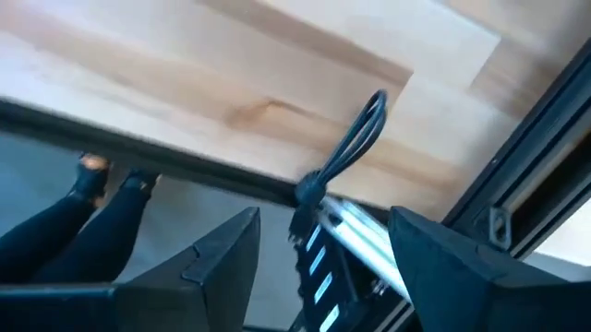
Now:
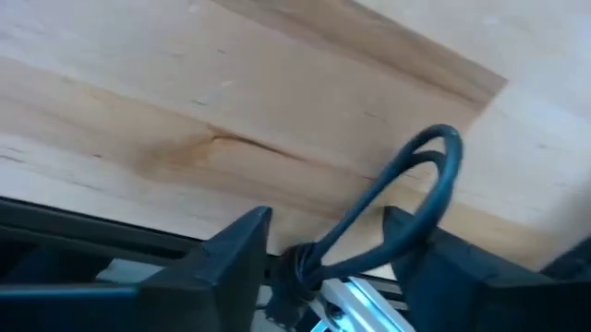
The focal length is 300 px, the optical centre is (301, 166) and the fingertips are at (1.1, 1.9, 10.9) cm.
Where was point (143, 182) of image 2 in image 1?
[230, 131]
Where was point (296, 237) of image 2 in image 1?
[310, 166]
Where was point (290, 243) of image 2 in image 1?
[307, 172]
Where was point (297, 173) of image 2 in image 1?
[311, 124]
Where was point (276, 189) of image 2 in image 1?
[301, 135]
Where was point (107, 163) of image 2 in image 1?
[211, 120]
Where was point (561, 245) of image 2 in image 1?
[470, 177]
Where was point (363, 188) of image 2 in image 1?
[345, 133]
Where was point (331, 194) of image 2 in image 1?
[329, 137]
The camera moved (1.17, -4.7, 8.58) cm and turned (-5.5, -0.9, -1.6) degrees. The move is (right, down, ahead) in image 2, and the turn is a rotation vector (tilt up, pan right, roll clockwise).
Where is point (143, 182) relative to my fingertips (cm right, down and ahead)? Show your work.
Match in image 1: (230, 131)
Lens distortion: small
Corrected for the turn = (230, 131) rotated by (5.5, 0.9, 1.6) degrees = (235, 100)
Disparity in x = 235 - 143 = 92 px
Pixels from centre = 235 - 301 = -66 px
Depth = (focal length * move right - pixels from centre * move ahead) / disparity = (300 * 1.17 - (-66) * 8.58) / 92 = (351 - (-566.28)) / 92 = 917.28 / 92 = 10.0 cm
Right of the camera = (x - centre x) * depth / focal length = (143 - 301) * 10.0 / 300 = -5.3 cm
Down from the camera = (y - centre y) * depth / focal length = (182 - 166) * 10.0 / 300 = 0.5 cm
From the fingertips = (right, down, depth) - fingertips = (-5.3, 0.5, 10.0) - (1.1, 1.9, 10.9) = (-6.4, -1.4, -0.9) cm
Between the fingers? no
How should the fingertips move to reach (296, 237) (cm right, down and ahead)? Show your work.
Match in image 1: (310, 166)
Lens distortion: small
Corrected for the turn = (310, 166) rotated by (5.5, 0.9, 1.6) degrees = (315, 137)
Disparity in y = 137 - 237 = -100 px
Pixels from centre = 137 - 166 = -29 px
Depth = (focal length * move down - pixels from centre * move ahead) / disparity = (300 * (-4.7) - (-29) * 8.58) / (-100) = (-1410 - (-248.82)) / (-100) = -1161.18 / (-100) = 11.6 cm
Right of the camera = (x - centre x) * depth / focal length = (296 - 301) * 11.6 / 300 = -0.2 cm
Down from the camera = (y - centre y) * depth / focal length = (237 - 166) * 11.6 / 300 = 2.7 cm
From the fingertips = (right, down, depth) - fingertips = (-0.2, 2.7, 11.6) - (1.1, 1.9, 10.9) = (-1.3, 0.8, 0.7) cm
Between the fingers? maybe
